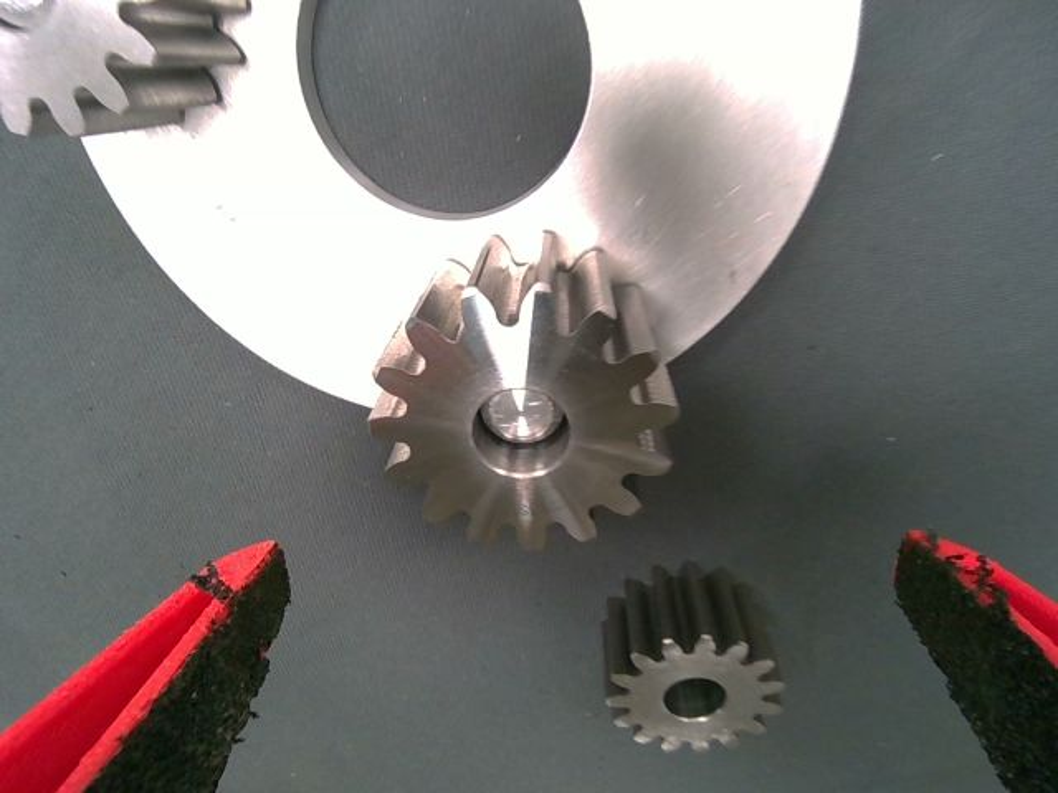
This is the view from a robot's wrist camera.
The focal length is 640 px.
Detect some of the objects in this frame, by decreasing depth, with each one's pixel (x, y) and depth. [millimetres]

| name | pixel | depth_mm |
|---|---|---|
| metal gear | [690, 655] | 148 |
| metal gear | [523, 397] | 108 |
| metal gear | [71, 66] | 84 |

